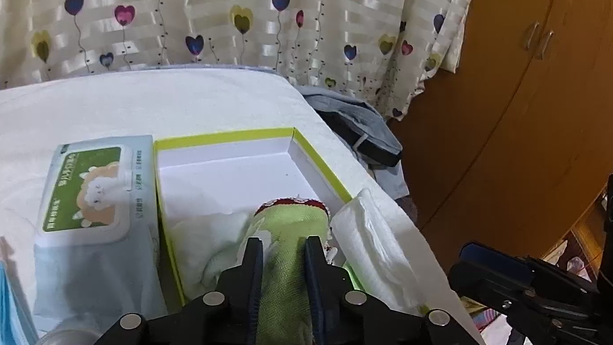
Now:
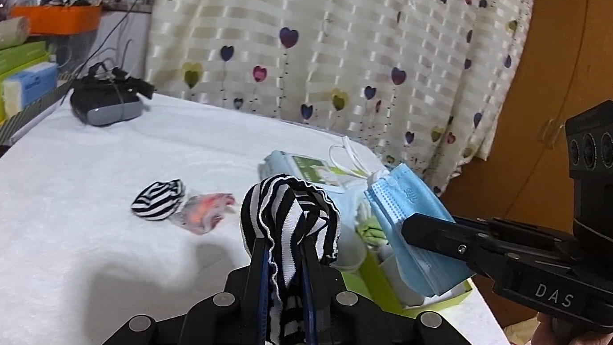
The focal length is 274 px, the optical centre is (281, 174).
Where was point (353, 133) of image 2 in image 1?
[270, 58]
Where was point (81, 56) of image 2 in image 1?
out of view
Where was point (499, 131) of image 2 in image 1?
[469, 37]
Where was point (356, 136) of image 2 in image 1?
[275, 62]
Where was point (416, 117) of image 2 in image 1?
[355, 25]
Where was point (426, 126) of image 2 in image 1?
[371, 36]
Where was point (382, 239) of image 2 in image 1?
hidden
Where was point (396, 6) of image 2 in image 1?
out of view
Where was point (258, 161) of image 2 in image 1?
hidden
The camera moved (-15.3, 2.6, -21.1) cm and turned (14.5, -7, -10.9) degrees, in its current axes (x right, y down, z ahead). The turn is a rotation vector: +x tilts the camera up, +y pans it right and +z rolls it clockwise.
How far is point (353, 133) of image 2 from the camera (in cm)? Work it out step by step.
Same point in image 1: (270, 58)
Lens distortion: too large to triangulate
Depth ≈ 92.2 cm
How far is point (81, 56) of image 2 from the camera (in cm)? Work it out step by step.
Same point in image 1: out of view, so can't triangulate
Depth ≈ 61.5 cm
